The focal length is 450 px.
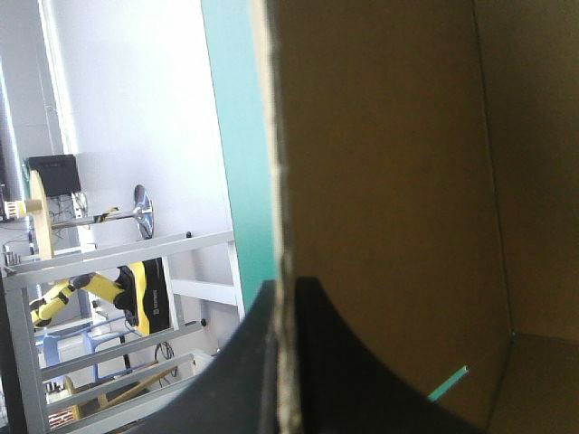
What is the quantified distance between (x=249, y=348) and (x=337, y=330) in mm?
18

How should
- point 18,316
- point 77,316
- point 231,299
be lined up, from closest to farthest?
point 18,316 → point 231,299 → point 77,316

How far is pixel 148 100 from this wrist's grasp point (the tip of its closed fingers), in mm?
2945

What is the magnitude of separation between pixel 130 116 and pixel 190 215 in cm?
102.4

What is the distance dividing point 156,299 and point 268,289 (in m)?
2.984

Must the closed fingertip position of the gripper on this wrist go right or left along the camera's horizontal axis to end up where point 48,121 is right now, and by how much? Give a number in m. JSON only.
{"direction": "left", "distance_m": 2.209}

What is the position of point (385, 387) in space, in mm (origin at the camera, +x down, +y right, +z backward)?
(30, 15, -69)

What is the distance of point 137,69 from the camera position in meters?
2.944

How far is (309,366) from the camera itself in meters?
0.078

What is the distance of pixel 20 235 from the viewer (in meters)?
3.666

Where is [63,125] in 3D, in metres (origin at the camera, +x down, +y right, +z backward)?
(-0.661, -2.106, -4.282)

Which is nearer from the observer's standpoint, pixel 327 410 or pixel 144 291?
pixel 327 410

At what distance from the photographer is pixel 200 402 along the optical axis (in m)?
0.066

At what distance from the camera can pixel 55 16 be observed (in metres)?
4.276

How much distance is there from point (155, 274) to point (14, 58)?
262.8 cm

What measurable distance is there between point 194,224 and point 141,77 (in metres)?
1.076

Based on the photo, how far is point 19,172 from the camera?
4.040 meters

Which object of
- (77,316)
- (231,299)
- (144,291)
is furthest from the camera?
(77,316)

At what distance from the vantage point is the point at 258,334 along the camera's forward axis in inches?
3.47

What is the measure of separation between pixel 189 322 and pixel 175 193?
0.805 m

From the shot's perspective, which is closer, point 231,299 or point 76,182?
point 231,299

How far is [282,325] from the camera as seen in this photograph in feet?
0.310

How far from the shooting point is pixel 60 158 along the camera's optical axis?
4132mm

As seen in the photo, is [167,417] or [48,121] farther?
[48,121]

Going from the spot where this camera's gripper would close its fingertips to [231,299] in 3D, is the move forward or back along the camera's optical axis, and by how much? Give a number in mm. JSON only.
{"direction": "forward", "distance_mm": 2074}

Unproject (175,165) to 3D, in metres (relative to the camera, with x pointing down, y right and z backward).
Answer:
(-0.172, -0.655, -2.669)

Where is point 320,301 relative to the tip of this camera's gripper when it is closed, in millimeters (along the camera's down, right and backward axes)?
(-7, 6, 19)
